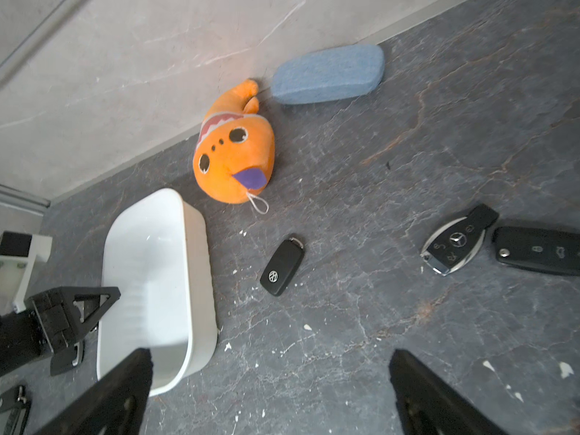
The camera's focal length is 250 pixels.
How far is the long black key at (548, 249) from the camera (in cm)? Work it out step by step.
Real span ≈ 3.5 cm
Opposite edges: (546, 273), (551, 229)
Span in the image = sqrt((551 - 546)^2 + (273 - 229)^2) = 44 px
Depth = focal length * real span / span in the image = 250 * 3.5 / 44 = 19.9 cm
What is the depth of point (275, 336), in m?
0.294
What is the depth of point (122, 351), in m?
0.351
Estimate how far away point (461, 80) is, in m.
0.280
